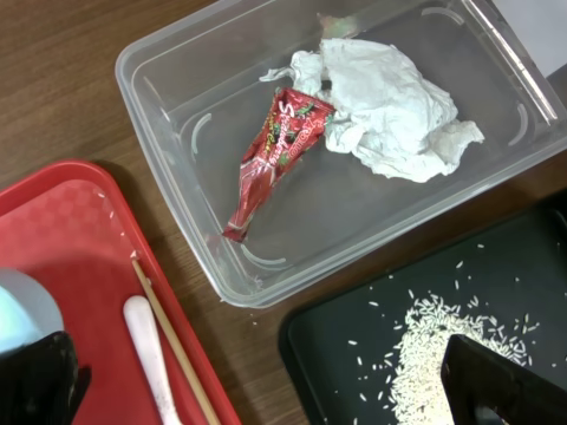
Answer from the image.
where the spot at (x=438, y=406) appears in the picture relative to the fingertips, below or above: below
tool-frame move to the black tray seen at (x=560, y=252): right 24.6 centimeters, down 8.8 centimeters, forward 19.9 centimeters
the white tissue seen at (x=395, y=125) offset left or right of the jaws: right 9.7 centimeters
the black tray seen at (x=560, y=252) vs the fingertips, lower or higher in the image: higher
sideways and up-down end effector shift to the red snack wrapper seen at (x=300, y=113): right 3.3 centimeters, up 1.3 centimeters
